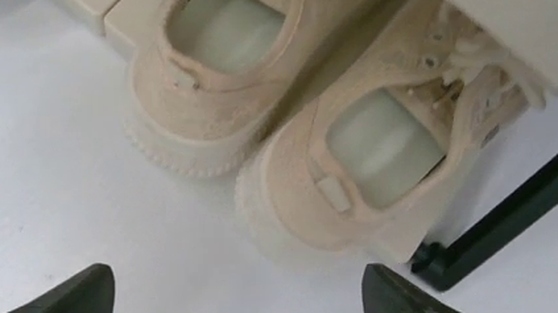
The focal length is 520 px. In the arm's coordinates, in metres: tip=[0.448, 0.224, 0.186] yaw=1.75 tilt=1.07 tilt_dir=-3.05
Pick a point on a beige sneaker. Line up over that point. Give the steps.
Beige sneaker: pixel (257, 8)
Going straight down, the gripper lands at: (194, 290)
Gap right in the picture ≈ 0.024 m
Gap up in the picture ≈ 0.144 m
Picture right, in the arm's axes = (cos(yaw), sin(yaw)) = (cos(1.75), sin(1.75)) = (-0.178, 0.984)
Picture up, in the arm's axes = (-sin(yaw), cos(yaw)) = (-0.984, -0.178)
Move = gap right · picture right + gap up · picture up = 0.024 · (-0.178, 0.984) + 0.144 · (-0.984, -0.178) = (-0.146, -0.002) m
Target = tip + move = (0.448, 0.224) + (-0.146, -0.002) = (0.302, 0.222) m
Length of the move = √((-0.146)² + (-0.002)²) = 0.146 m
Lined up already (within 0.02 m)? 0.146 ≥ 0.02, so no
